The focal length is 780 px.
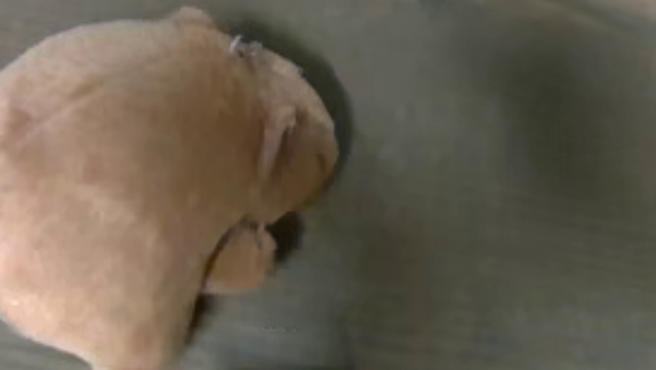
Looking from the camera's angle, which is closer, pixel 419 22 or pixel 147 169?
pixel 147 169

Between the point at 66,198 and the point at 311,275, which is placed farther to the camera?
the point at 311,275

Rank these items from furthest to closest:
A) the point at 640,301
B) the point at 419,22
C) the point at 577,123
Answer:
the point at 419,22, the point at 577,123, the point at 640,301

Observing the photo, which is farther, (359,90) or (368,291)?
(359,90)

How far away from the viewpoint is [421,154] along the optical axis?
11.24 inches

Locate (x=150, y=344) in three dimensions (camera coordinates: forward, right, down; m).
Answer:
(0.236, -0.050, 0.046)

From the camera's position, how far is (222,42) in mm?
227

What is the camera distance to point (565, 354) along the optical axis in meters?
0.26

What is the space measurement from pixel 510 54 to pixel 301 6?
0.08 m

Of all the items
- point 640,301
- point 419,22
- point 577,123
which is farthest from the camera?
point 419,22

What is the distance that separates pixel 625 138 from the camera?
10.89 inches

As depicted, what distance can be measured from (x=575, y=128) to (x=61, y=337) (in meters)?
0.18

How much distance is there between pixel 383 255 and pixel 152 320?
83 mm

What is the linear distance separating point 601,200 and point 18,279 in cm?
18.4

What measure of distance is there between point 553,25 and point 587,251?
9.0cm

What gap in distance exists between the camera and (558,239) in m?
0.27

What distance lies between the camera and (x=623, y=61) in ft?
0.94

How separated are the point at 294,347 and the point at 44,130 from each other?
106 millimetres

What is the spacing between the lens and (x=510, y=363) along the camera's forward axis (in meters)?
0.26

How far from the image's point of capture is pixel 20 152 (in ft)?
0.69

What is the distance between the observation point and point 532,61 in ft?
0.96

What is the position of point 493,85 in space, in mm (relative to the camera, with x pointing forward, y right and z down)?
(290, 62, -37)

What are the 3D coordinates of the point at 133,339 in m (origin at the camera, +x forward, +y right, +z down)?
(0.231, -0.053, 0.044)
